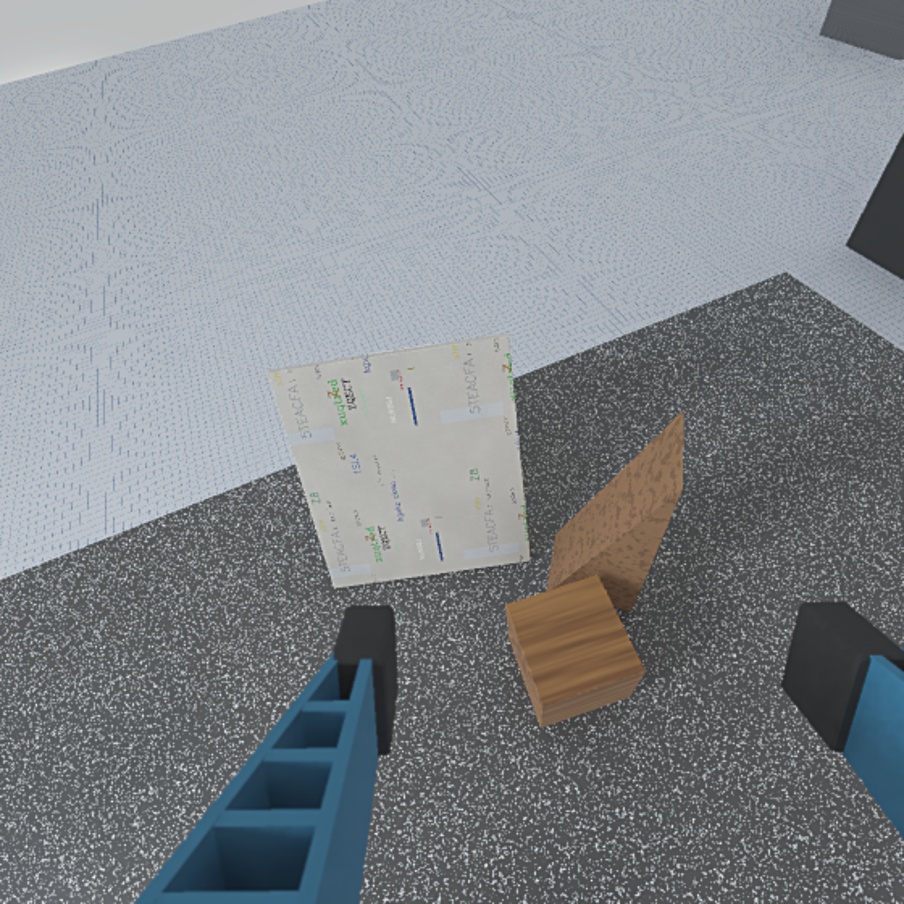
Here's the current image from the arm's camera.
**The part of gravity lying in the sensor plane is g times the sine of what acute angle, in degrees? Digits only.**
38

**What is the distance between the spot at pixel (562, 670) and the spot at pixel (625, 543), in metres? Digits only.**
0.070

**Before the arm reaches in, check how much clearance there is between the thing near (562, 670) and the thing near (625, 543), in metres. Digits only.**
0.005

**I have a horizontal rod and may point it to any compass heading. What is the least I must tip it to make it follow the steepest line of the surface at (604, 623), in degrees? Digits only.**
0

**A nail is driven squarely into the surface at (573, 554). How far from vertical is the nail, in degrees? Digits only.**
69

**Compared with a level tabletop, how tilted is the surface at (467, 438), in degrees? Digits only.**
64

